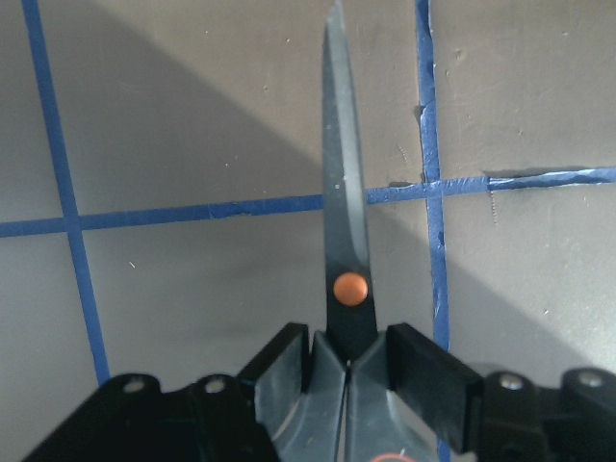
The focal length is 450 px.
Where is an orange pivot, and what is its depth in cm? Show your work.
Pixel: (349, 286)
Edge pixels: (338, 277), (362, 301)
Apparent size = √((362 - 338)² + (301 - 277)²) = 34 px
True size ≈ 1.0 cm
Distance = focal length · true size / apparent size = 450 · 1.0 / 34 = 13.2 cm
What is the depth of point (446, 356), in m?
0.119
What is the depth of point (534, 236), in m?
0.297
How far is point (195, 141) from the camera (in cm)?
28.7
